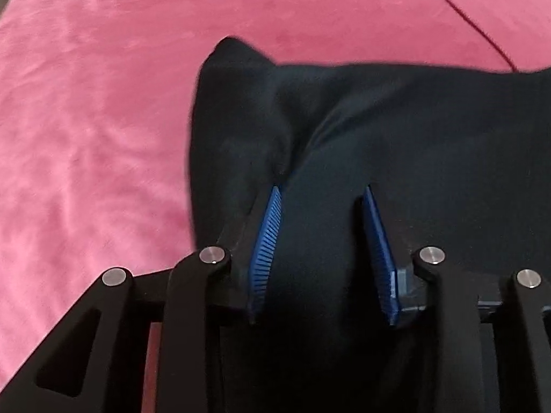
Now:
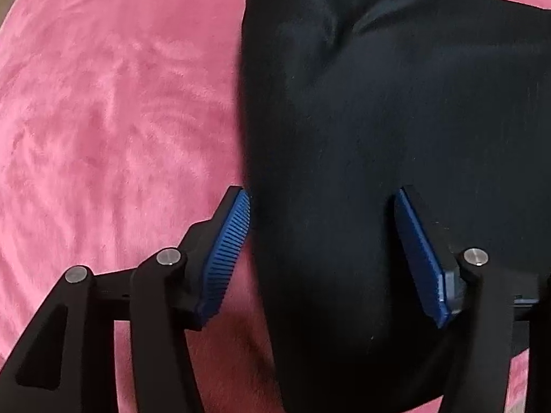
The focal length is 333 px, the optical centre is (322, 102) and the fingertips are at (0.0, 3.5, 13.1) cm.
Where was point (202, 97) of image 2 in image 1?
[157, 196]
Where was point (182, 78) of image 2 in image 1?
[136, 172]
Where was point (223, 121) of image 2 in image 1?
[180, 225]
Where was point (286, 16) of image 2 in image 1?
[234, 129]
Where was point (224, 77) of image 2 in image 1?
[179, 173]
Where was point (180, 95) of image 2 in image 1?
[135, 193]
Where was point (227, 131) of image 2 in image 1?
[185, 237]
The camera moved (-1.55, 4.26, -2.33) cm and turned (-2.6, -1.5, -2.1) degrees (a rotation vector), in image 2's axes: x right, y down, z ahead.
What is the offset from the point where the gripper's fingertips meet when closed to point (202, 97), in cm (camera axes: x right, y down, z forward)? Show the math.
Match in image 1: (157, 196)
Lens distortion: too large to triangulate
Depth ≈ 17.3 cm
Right of the camera ≈ -6.5 cm
Down from the camera ≈ -0.3 cm
From the fingertips = (right, down, depth) − fingertips = (-6.5, -0.3, 17.3) − (0.0, 3.5, 13.1) = (-6.5, -3.8, 4.2) cm
Would closing now pinch that exact spot? no
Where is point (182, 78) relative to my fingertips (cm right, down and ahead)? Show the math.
Match in image 1: (136, 172)
Lens distortion: too large to triangulate
Depth ≈ 18.1 cm
Right of the camera ≈ -8.1 cm
Down from the camera ≈ -1.4 cm
From the fingertips = (right, down, depth) − fingertips = (-8.1, -1.4, 18.1) − (0.0, 3.5, 13.1) = (-8.1, -4.9, 5.0) cm
Would closing now pinch that exact spot? no
